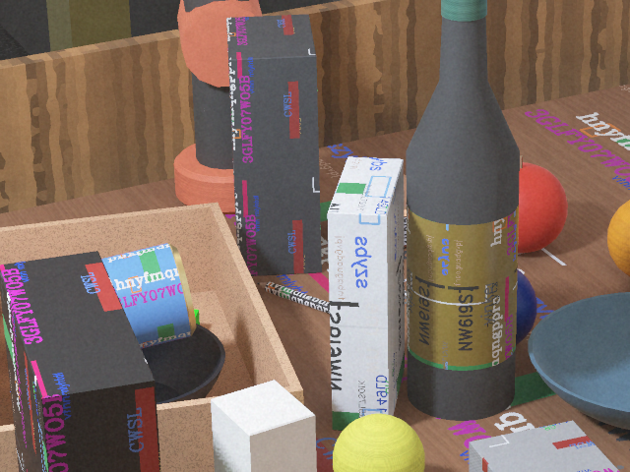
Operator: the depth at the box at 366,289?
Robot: 4.4 feet
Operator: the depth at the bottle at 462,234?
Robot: 4.4 feet
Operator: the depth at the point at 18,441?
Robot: 3.9 feet
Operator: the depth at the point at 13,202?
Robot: 5.9 feet
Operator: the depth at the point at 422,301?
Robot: 4.5 feet
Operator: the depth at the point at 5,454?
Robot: 4.1 feet
